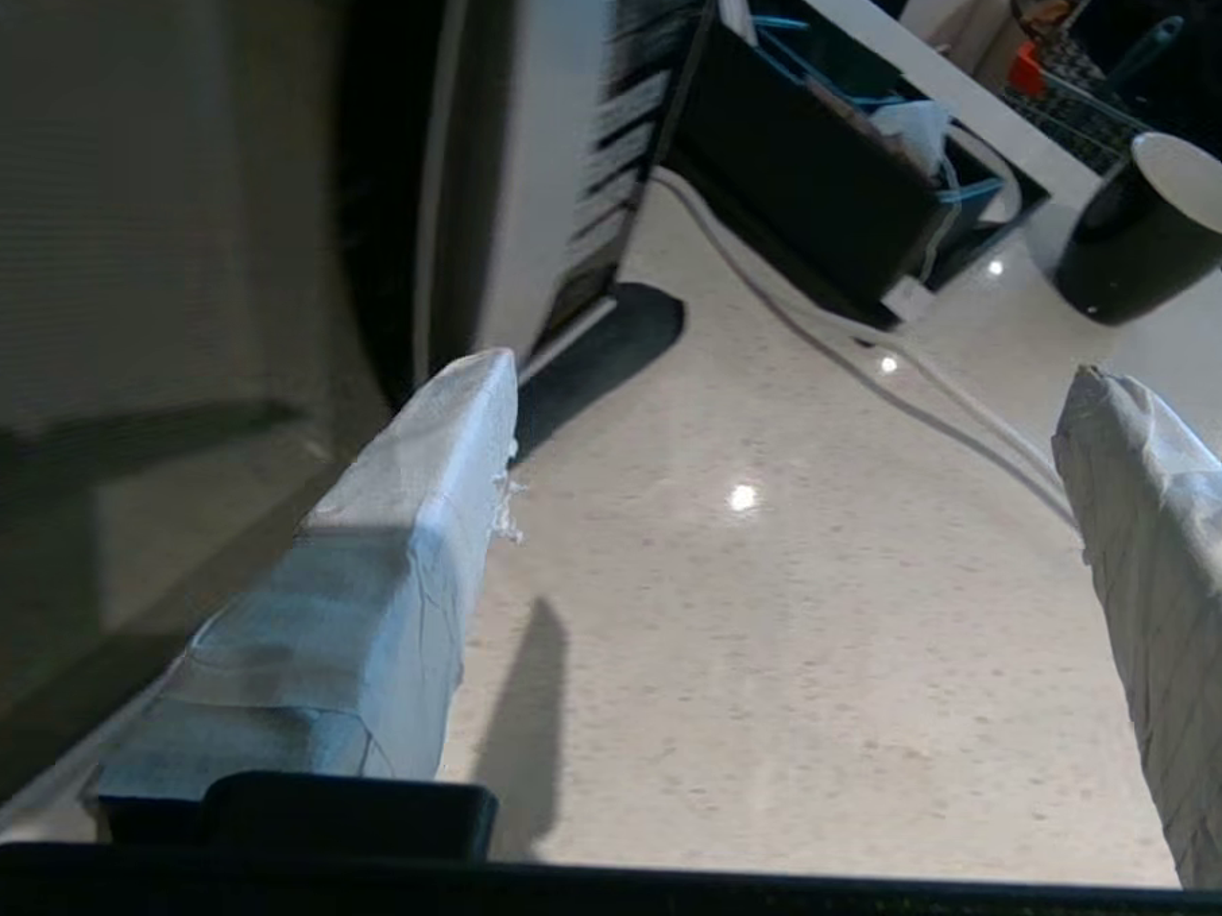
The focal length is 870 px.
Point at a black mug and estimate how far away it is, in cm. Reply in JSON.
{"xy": [1155, 227], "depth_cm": 52.7}
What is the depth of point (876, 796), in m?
0.336
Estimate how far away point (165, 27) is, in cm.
12.8
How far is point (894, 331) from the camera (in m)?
0.510
